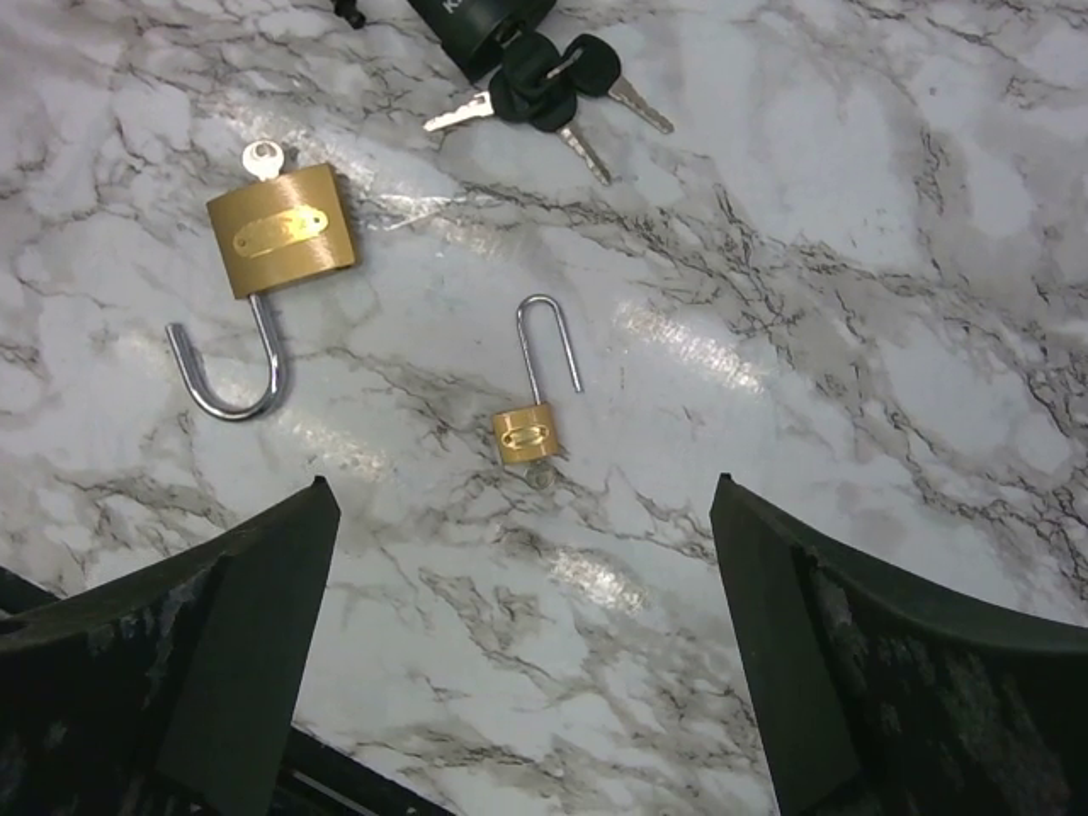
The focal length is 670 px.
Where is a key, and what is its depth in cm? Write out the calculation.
Location: (556, 119)
Edge pixels: (551, 105), (609, 172)
Size in the image = √((609 − 551)² + (172 − 105)²) = 89 px
Physical size ≈ 4.2 cm
Distance from the camera = focal length × physical size ÷ size in the image = 670 × 4.2 ÷ 89 = 31.6 cm
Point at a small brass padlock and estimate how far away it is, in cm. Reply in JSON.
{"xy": [527, 434], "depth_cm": 33.2}
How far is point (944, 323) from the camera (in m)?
0.332
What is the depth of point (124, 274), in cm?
34.5
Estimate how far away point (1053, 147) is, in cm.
32.2
